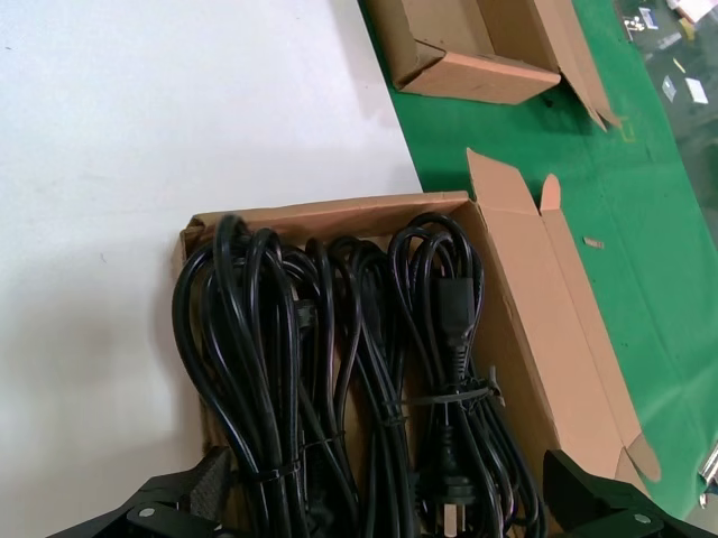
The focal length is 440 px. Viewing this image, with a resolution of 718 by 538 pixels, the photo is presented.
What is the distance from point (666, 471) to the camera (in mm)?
436

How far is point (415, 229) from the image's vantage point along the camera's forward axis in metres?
0.255

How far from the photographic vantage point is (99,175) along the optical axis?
21.0 cm

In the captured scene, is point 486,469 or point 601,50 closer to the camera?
point 486,469

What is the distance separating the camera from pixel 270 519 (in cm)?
16.7

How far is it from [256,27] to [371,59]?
3.84 inches

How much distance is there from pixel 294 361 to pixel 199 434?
6.8cm

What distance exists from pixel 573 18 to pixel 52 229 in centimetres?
67.2

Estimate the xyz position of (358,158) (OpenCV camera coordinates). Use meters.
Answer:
(-0.002, -0.080, 0.311)

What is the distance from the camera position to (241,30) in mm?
283

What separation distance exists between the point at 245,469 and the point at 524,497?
6.94 inches

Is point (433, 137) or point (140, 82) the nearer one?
point (140, 82)

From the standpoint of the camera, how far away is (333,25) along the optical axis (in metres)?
0.333

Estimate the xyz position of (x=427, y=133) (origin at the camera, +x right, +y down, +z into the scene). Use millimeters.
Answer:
(57, -118, 375)

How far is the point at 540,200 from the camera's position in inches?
17.59

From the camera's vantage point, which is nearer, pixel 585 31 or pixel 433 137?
pixel 433 137

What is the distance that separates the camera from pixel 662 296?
0.533m
